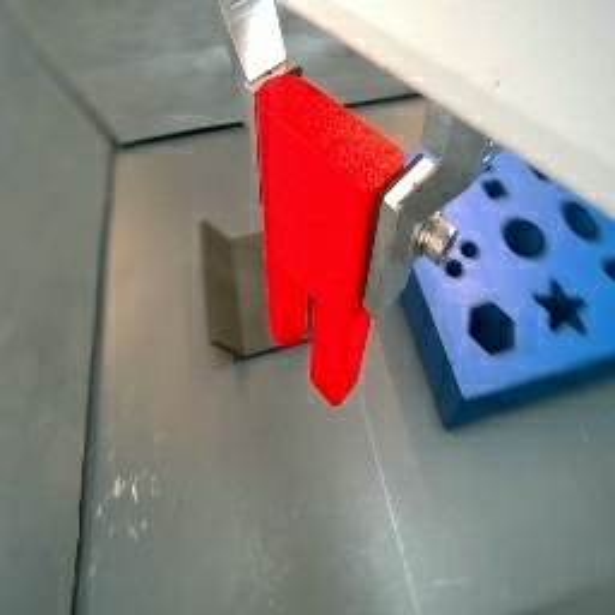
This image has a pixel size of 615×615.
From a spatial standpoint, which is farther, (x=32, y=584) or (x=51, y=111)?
(x=51, y=111)

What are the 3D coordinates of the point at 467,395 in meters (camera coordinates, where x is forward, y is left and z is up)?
(0.299, -0.133, -0.051)

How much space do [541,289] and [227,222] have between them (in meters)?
0.338

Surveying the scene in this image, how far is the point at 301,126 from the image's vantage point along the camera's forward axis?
119mm

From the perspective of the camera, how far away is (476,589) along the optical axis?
28.2 cm

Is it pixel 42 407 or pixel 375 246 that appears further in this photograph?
pixel 42 407

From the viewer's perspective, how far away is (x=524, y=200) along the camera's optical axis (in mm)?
395

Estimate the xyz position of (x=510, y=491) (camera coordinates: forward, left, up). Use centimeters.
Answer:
(31.4, -17.7, -11.5)

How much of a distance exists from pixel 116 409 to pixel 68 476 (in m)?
0.059

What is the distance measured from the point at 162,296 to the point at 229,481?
0.573 ft

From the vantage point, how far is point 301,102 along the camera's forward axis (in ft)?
0.409

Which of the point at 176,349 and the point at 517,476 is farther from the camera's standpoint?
the point at 176,349

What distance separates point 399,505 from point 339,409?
8.0 cm

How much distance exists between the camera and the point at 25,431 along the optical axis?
29.8 cm

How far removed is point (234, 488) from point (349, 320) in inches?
8.72

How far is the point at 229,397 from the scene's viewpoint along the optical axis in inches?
14.00

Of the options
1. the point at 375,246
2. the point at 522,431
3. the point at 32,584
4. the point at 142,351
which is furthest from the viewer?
the point at 142,351

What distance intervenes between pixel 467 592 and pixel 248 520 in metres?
0.173

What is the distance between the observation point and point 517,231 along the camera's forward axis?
0.394m

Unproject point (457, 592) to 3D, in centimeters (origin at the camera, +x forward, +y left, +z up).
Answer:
(28.2, -11.9, -16.0)

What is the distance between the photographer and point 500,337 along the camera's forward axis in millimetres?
344

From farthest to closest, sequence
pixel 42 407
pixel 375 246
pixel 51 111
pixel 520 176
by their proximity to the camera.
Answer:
pixel 51 111
pixel 520 176
pixel 42 407
pixel 375 246

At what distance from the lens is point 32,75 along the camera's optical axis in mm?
455
